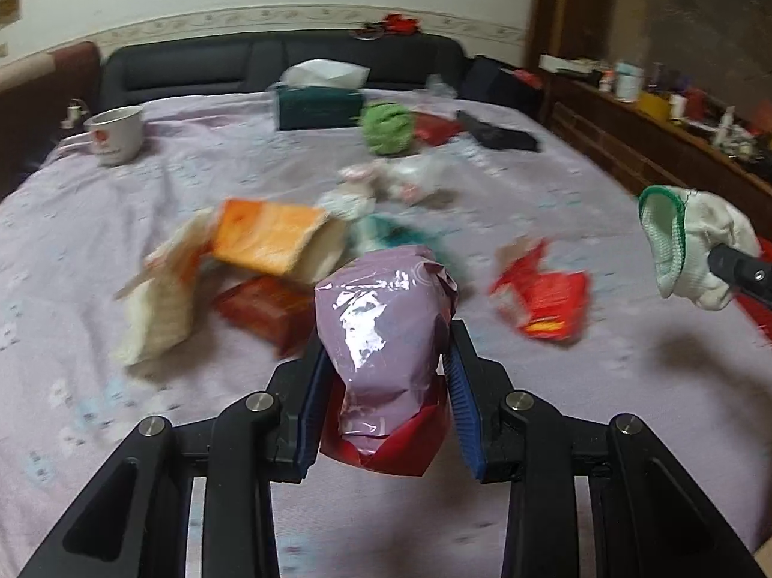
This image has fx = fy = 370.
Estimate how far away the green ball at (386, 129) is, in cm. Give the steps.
Physical size ≈ 7.4 cm
Edge pixels: (360, 128), (415, 131)
Apparent size = √((415 - 360)² + (131 - 128)²) = 55 px
Distance = focal length · physical size / apparent size = 370 · 7.4 / 55 = 49.8 cm
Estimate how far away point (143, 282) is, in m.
0.173
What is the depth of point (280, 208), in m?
0.231
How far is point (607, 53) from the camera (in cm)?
121.9
